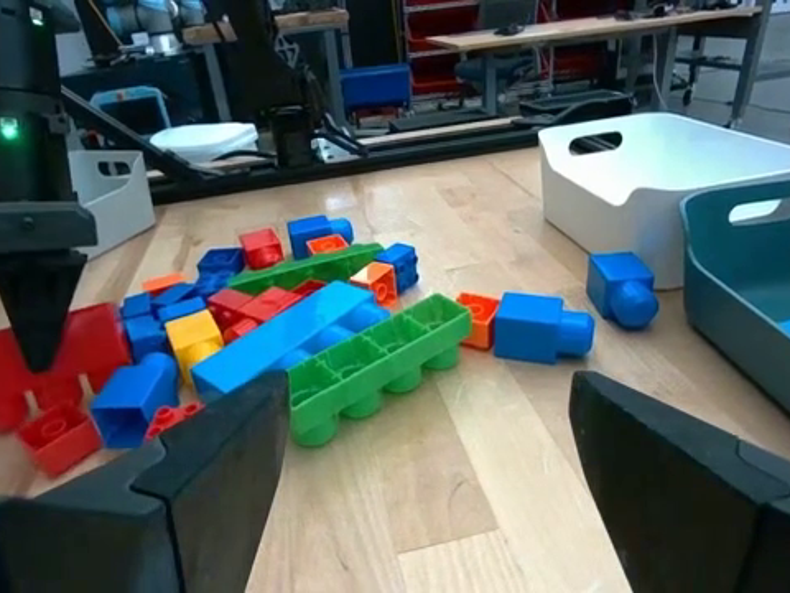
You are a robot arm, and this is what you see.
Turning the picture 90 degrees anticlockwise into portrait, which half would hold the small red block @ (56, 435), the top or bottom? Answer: bottom
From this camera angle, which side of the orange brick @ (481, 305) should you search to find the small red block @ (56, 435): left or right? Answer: left
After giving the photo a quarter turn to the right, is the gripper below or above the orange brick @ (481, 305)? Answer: above
